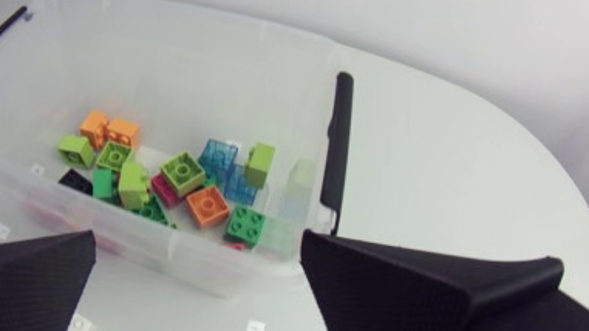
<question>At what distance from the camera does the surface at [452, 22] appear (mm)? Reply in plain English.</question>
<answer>Estimated at 515 mm.</answer>
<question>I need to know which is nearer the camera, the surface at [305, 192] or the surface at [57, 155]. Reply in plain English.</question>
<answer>The surface at [305, 192] is in front.</answer>
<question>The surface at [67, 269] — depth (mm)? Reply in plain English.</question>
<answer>Depth: 72 mm.</answer>
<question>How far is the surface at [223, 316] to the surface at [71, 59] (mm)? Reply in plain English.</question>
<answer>That's roughly 294 mm.</answer>
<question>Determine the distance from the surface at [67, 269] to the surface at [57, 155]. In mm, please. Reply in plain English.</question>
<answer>They're about 329 mm apart.</answer>
